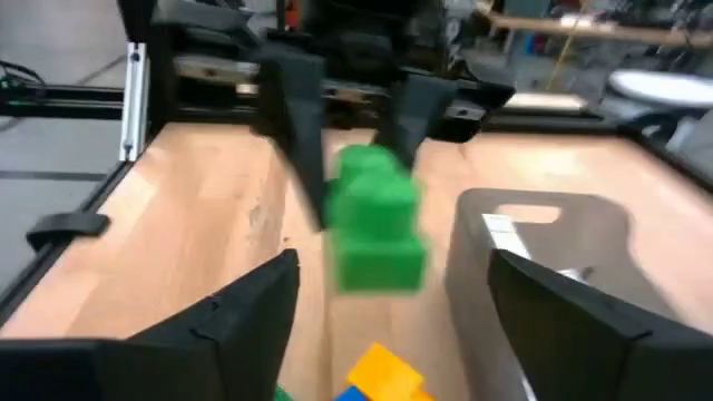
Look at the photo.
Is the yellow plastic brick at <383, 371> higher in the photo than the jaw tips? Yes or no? no
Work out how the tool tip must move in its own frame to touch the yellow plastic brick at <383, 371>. 0.4 cm to the right, 11.5 cm down, 7.0 cm forward
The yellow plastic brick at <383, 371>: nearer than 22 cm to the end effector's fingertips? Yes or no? yes
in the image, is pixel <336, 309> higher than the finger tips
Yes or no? no
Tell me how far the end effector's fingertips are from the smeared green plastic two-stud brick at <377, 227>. around 1.3 cm
